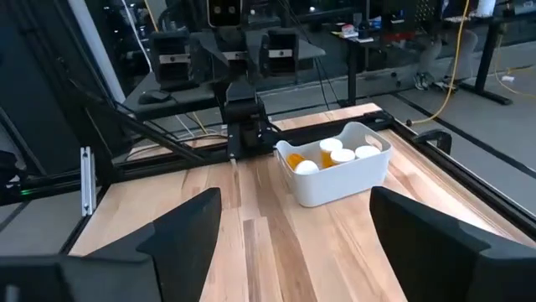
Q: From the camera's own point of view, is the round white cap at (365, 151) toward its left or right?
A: right
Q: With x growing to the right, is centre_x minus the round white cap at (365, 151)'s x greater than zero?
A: no
